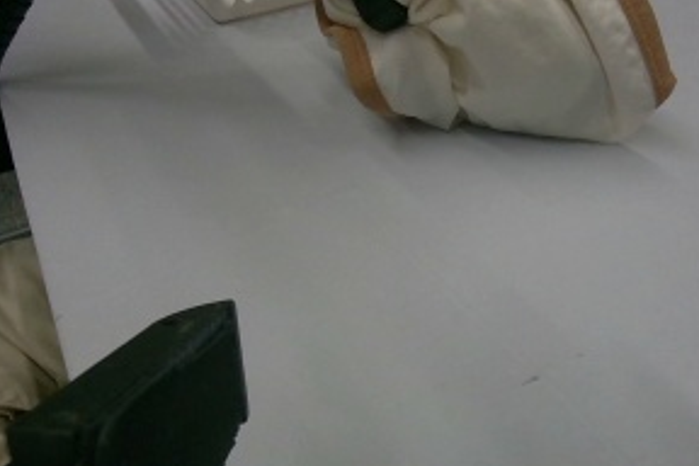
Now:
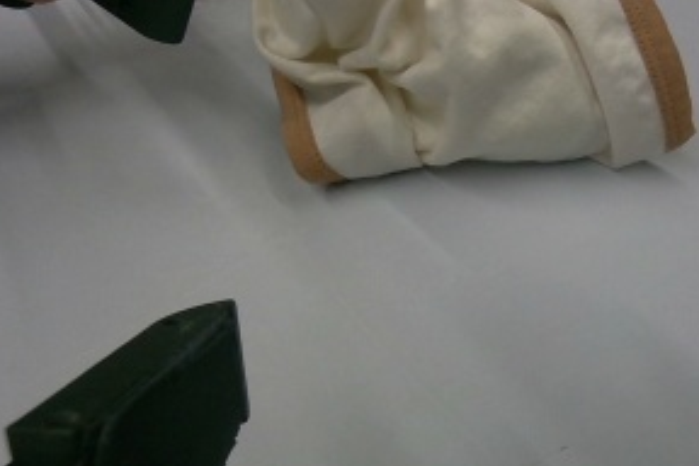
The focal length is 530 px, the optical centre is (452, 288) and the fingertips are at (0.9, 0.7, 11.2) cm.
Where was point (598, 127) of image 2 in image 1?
[599, 76]
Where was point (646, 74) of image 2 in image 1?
[630, 29]
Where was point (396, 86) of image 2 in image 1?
[433, 32]
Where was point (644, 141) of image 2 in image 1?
[636, 88]
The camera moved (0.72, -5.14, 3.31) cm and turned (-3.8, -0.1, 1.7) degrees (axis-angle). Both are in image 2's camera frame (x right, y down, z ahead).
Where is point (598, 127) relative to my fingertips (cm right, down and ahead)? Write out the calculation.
Match in image 1: (599, 76)
Lens distortion: small
Without the rotation = (599, 76) rotated by (3.8, 0.1, -1.7) degrees = (597, 29)
Shift in y = 29 - 127 = -98 px
Pixels from centre = 29 - 288 = -259 px
Depth = (focal length * move down - pixels from centre * move ahead) / shift = (530 * (-5.14) - (-259) * 3.31) / (-98) = (-2724.2 - (-857.29)) / (-98) = -1866.91 / (-98) = 19.1 cm
Right of the camera = (x - centre x) * depth / focal length = (598 - 452) * 19.1 / 530 = 5.3 cm
Down from the camera = (y - centre y) * depth / focal length = (127 - 288) * 19.1 / 530 = -5.8 cm
Offset = (right, down, depth) - fingertips = (5.3, -5.8, 19.1) - (0.9, 0.7, 11.2) = (4.4, -6.5, 7.9) cm
Between the fingers? no
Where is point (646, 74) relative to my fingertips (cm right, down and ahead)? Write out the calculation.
Match in image 1: (630, 29)
Lens distortion: small
Without the rotation = (630, 29) rotated by (3.8, 0.1, -1.7) degrees = (629, -22)
Shift in y = -22 - 74 = -96 px
Pixels from centre = -22 - 288 = -310 px
Depth = (focal length * move down - pixels from centre * move ahead) / shift = (530 * (-5.14) - (-310) * 3.31) / (-96) = (-2724.2 - (-1026.1)) / (-96) = -1698.1 / (-96) = 17.7 cm
Right of the camera = (x - centre x) * depth / focal length = (646 - 452) * 17.7 / 530 = 6.5 cm
Down from the camera = (y - centre y) * depth / focal length = (74 - 288) * 17.7 / 530 = -7.1 cm
Offset = (right, down, depth) - fingertips = (6.5, -7.1, 17.7) - (0.9, 0.7, 11.2) = (5.6, -7.8, 6.5) cm
Between the fingers? no
